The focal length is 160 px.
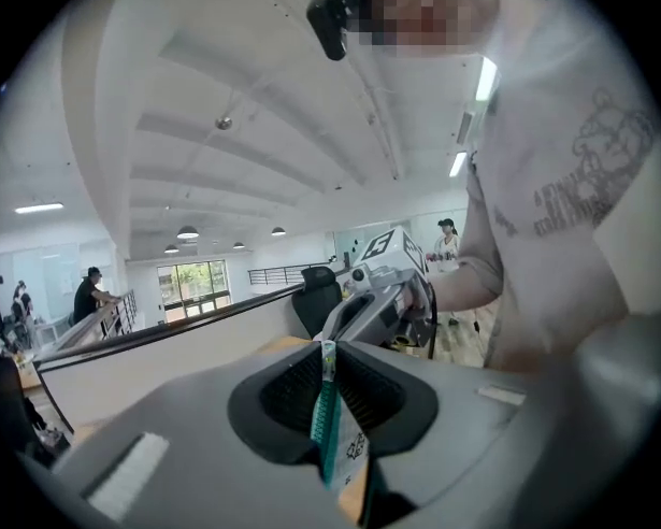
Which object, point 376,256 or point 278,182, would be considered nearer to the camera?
point 376,256

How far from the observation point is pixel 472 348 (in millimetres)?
1623

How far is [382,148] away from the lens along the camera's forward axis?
9.490 feet

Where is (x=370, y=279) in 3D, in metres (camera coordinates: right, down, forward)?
(0.052, 0.019, 0.210)

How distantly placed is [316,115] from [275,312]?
3.05 metres

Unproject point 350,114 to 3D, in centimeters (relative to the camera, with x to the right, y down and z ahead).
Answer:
(34.9, -256.1, 215.8)

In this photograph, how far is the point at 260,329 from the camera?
34.51 inches

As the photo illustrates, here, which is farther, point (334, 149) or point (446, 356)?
point (334, 149)

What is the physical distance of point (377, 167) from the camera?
13.344 feet

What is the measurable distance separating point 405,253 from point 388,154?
3971mm

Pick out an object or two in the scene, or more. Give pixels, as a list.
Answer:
- teal zipper strip [327, 417]

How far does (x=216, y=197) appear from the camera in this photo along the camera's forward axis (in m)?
4.04

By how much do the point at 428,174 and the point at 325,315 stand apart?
5306 mm

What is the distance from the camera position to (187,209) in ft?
12.37

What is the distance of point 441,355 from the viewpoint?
1707 mm

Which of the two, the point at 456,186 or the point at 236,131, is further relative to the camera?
the point at 456,186

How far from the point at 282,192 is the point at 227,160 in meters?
2.30

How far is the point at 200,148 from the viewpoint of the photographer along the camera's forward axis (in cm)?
223.6
